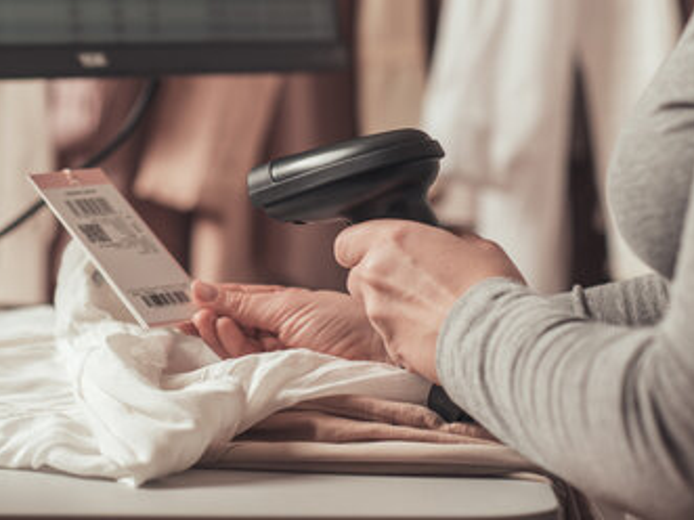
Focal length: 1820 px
How far back from the lens is the barcode scanner located at (357,193)? Give it in inches. Format: JSON Answer: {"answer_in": 39.8}
What is the real-world size of the barcode scanner located at (357,193) at its longest? Give it in inches. Format: JSON Answer: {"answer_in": 6.9}
Report the longest visible dimension of the price tag located at (118,244). Give it in inches. Format: JSON Answer: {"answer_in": 4.6}
The price tag located at (118,244) and the black cable located at (99,154): which is further from the camera? Format: JSON Answer: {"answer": "black cable"}
